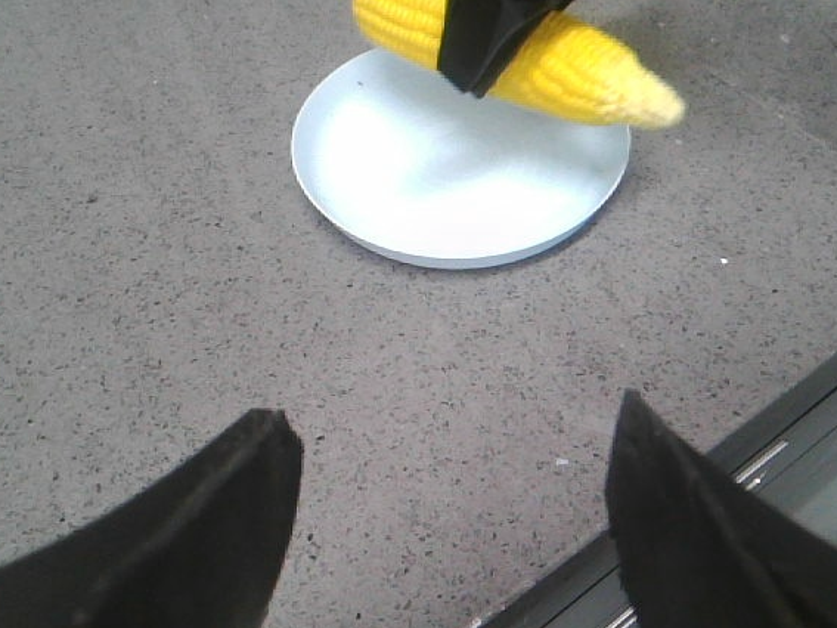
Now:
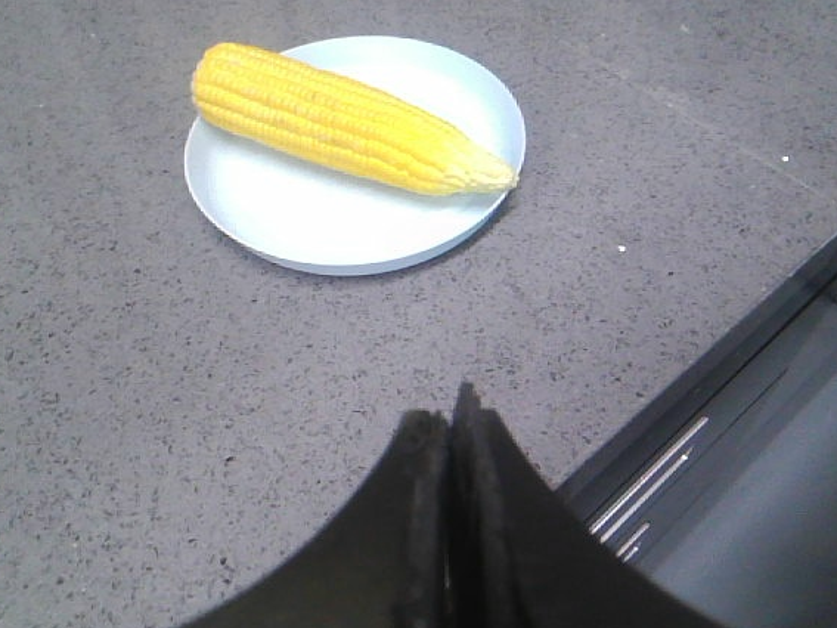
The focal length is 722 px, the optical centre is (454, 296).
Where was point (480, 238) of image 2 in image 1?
[577, 240]
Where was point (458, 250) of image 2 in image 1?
[554, 250]
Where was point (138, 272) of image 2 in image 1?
[240, 249]
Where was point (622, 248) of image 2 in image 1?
[724, 261]
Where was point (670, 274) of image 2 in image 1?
[774, 291]
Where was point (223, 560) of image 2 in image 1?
[310, 536]
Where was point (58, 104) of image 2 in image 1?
[171, 81]
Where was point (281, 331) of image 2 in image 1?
[374, 317]
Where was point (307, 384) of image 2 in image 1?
[398, 372]
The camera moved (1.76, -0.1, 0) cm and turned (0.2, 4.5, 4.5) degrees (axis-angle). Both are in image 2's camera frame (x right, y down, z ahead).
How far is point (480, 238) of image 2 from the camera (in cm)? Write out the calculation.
Same point in image 1: (577, 240)
Lens distortion: small
Corrected for the turn = (577, 240) rotated by (-0.2, -4.5, -4.5) degrees = (515, 236)
Shift in x = 515 - 480 = 35 px
Pixels from centre = 515 - 454 = 61 px
Depth = (focal length * move right - pixels from centre * move ahead) / shift = (722 * 1.76 - 61 * 0) / 35 = (1270.72 - 0) / 35 = 1270.72 / 35 = 36.3 cm
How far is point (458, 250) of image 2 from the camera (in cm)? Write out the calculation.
Same point in image 1: (554, 250)
Lens distortion: small
Corrected for the turn = (554, 250) rotated by (-0.2, -4.5, -4.5) degrees = (493, 247)
Shift in x = 493 - 458 = 35 px
Pixels from centre = 493 - 454 = 39 px
Depth = (focal length * move right - pixels from centre * move ahead) / shift = (722 * 1.76 - 39 * 0) / 35 = (1270.72 - 0) / 35 = 1270.72 / 35 = 36.3 cm
